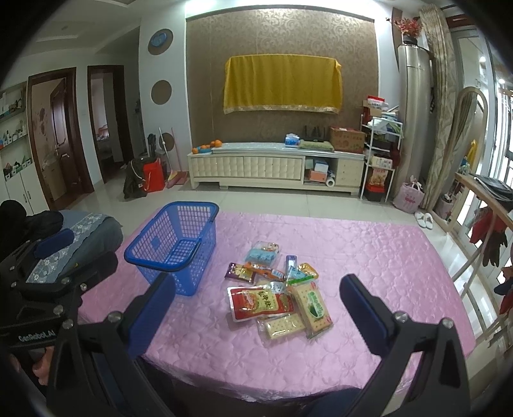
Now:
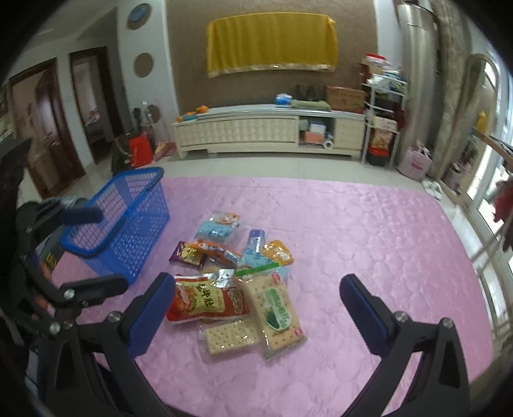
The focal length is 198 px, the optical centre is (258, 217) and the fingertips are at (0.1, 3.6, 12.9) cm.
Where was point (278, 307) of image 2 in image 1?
[316, 303]
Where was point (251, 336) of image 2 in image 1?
[298, 325]
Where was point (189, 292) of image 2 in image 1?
[253, 297]
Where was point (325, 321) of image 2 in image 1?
[343, 315]
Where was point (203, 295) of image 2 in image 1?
[263, 299]
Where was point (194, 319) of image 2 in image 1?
[255, 317]
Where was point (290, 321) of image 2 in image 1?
[323, 312]
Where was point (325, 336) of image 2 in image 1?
[345, 324]
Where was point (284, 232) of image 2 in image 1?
[309, 258]
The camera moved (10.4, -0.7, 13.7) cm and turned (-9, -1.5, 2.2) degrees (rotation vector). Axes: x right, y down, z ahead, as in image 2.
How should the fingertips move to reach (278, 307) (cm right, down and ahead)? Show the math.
In image 1: (316, 303)
Lens distortion: too large to triangulate
Depth by eye ≈ 24.4 cm
Right of the camera ≈ 2.6 cm
Down from the camera ≈ 12.0 cm
From the fingertips = (right, down, depth) − fingertips = (2.6, 12.0, 24.4) − (0.1, 3.6, 12.9) = (2.5, 8.4, 11.5) cm
Between the fingers? no
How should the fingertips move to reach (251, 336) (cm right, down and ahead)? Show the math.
In image 1: (298, 325)
Lens distortion: too large to triangulate
Depth by eye ≈ 23.1 cm
Right of the camera ≈ -1.0 cm
Down from the camera ≈ 16.2 cm
From the fingertips = (right, down, depth) − fingertips = (-1.0, 16.2, 23.1) − (0.1, 3.6, 12.9) = (-1.1, 12.6, 10.2) cm
Between the fingers? no
